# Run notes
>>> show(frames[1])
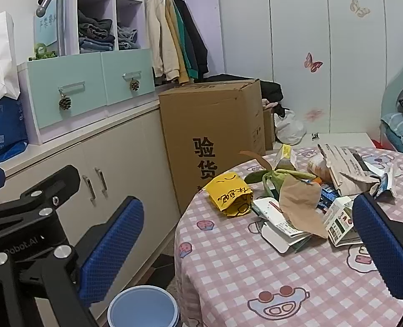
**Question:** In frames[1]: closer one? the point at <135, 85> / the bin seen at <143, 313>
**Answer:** The bin seen at <143, 313>

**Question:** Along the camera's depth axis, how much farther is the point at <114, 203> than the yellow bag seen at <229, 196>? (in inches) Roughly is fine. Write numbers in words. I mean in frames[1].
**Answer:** Twenty-four inches

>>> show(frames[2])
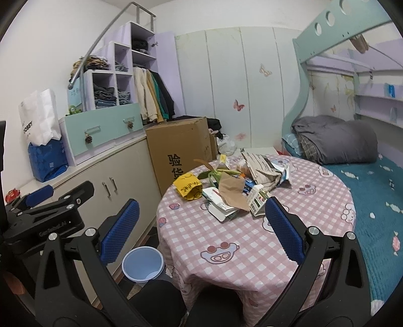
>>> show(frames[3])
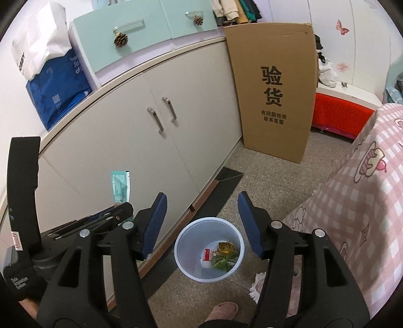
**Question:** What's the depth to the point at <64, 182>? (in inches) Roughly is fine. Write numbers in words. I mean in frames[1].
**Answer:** Six inches

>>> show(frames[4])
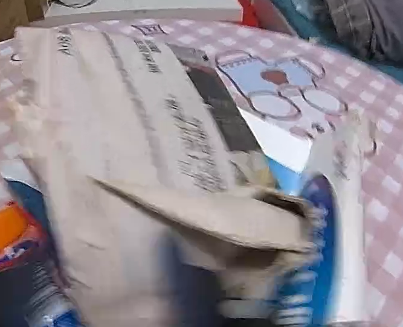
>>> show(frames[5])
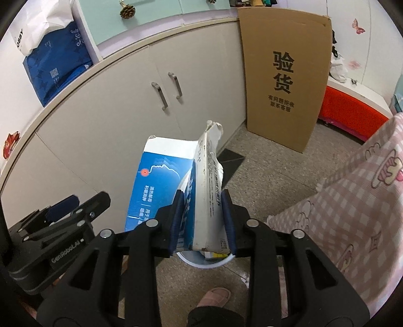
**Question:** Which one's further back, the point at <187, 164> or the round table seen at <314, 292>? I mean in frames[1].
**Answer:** The point at <187, 164>

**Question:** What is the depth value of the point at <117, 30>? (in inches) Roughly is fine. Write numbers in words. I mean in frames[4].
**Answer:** Twelve inches

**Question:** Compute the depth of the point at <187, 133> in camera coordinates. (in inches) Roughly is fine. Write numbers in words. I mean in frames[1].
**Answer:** Forty-nine inches

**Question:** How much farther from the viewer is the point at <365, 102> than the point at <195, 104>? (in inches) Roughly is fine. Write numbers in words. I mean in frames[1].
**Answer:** Eleven inches

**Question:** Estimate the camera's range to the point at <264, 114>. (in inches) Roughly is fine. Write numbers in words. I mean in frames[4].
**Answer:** Nine inches

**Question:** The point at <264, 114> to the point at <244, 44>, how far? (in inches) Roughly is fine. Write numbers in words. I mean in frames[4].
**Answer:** Four inches

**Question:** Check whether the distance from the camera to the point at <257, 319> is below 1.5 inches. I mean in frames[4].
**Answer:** No

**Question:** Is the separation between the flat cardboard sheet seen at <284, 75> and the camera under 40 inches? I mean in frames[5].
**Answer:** Yes

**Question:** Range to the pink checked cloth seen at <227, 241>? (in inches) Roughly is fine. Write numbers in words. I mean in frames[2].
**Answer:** Ten inches

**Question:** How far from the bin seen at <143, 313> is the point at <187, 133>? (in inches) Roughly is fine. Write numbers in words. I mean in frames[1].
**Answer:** Thirty-three inches

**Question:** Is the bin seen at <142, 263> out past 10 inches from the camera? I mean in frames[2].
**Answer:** Yes

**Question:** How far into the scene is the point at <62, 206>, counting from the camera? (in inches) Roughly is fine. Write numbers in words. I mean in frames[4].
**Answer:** Four inches

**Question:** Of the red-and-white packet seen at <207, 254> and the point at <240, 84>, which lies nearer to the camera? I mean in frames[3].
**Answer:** The red-and-white packet seen at <207, 254>

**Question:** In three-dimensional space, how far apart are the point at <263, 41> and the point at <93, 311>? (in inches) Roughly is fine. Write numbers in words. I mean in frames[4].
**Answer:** Ten inches

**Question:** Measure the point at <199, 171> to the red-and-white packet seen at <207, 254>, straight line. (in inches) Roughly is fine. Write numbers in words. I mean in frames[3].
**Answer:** Seventeen inches

